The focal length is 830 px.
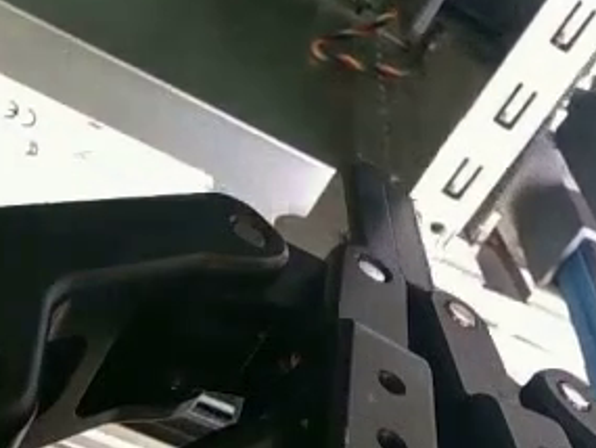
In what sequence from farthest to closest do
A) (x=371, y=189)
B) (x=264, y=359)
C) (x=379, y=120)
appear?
(x=379, y=120) > (x=371, y=189) > (x=264, y=359)

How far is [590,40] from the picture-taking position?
0.18m

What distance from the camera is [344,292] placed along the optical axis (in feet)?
0.35

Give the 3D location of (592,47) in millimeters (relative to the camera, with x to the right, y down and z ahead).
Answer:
(67, -40, 184)

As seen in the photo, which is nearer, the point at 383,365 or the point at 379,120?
the point at 383,365

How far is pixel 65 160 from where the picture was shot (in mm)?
223

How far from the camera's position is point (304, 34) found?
0.30 m

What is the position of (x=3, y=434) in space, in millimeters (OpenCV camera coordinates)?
(-24, 17, 69)

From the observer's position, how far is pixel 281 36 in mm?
284

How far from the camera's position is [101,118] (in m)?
0.22

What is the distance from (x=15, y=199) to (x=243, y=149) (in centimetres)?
6.6

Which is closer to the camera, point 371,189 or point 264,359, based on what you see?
point 264,359

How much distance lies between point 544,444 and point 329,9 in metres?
0.28

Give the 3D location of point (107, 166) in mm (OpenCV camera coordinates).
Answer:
(-50, -15, 223)

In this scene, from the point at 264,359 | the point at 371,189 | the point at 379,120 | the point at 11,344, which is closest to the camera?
the point at 11,344

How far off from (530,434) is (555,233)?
0.29m

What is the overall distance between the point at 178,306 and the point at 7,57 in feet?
0.43

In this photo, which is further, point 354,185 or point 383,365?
point 354,185

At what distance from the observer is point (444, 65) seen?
24.6 cm

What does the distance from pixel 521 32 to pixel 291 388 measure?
4.48 inches

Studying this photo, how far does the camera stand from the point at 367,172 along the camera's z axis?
6.14 inches

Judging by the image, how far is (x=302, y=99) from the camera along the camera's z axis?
24.7 centimetres
